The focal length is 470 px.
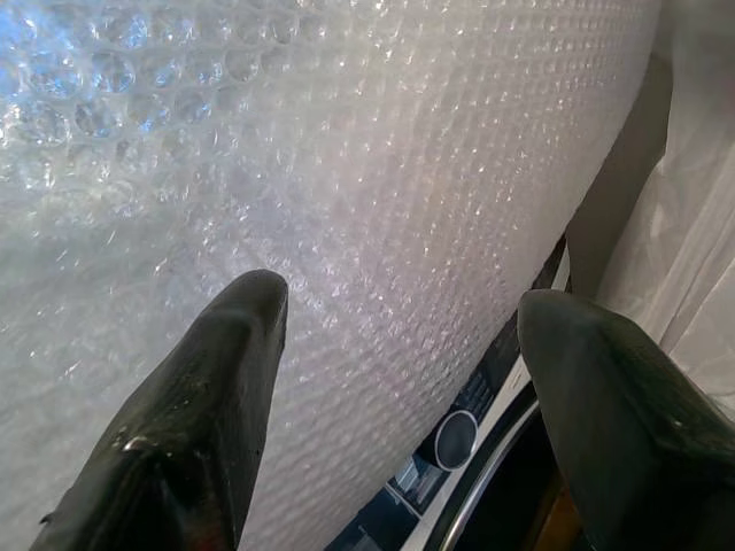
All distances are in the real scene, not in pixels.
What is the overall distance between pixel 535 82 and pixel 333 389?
0.161 meters

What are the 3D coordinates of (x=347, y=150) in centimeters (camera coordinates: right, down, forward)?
(-0.8, -3.9, 14.8)

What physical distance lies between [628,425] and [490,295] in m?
0.187

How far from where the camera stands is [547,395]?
92 millimetres

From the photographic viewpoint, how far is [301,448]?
0.172m

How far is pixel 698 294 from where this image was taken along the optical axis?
46.5 cm

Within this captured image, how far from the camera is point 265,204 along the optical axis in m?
0.132

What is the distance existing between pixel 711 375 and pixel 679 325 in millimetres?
62

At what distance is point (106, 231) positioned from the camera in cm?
10.6

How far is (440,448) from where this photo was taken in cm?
37.2

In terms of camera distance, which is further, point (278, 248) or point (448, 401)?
point (448, 401)

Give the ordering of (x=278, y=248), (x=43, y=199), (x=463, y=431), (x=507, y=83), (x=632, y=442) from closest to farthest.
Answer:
(x=632, y=442) → (x=43, y=199) → (x=278, y=248) → (x=507, y=83) → (x=463, y=431)

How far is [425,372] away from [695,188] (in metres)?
0.354

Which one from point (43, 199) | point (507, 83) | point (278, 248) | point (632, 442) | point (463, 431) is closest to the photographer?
point (632, 442)

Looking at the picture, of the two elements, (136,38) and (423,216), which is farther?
(423,216)

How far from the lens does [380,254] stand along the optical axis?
0.171 meters

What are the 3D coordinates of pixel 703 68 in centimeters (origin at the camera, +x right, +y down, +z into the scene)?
(26.3, -16.3, 36.9)

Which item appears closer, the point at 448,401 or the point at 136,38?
the point at 136,38

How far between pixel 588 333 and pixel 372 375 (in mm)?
123

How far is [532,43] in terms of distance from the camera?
0.649ft

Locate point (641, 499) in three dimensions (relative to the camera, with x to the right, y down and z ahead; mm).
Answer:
(36, 30, 61)

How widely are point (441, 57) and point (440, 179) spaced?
1.72 inches

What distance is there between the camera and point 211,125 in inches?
4.57
